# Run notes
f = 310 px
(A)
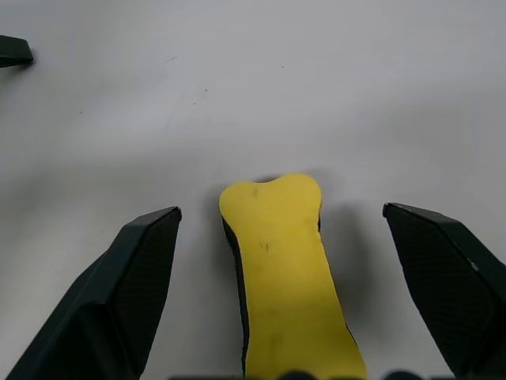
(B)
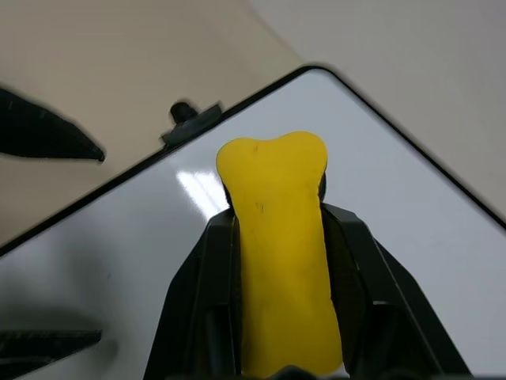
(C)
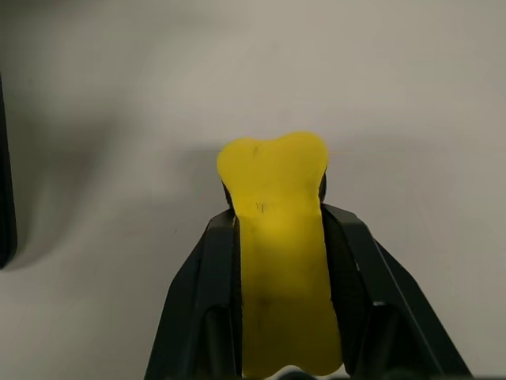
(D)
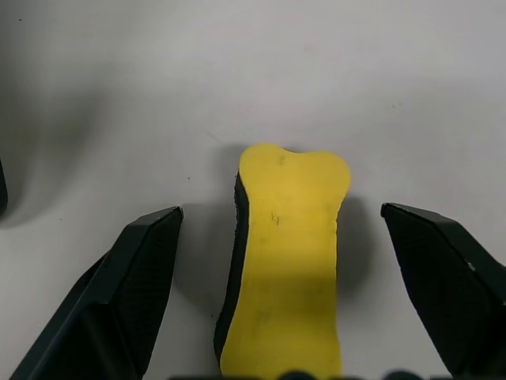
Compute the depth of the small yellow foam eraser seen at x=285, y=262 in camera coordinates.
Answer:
roughly 3.5 inches
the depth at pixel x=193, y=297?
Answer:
roughly 4.1 inches
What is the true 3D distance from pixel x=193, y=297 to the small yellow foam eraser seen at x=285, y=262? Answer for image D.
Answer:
roughly 1.4 inches
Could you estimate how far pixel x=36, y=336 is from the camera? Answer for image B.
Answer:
roughly 3.5 inches
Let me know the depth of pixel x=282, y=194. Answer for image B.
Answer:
roughly 3.5 inches
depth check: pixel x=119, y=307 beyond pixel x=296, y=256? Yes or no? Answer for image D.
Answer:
no
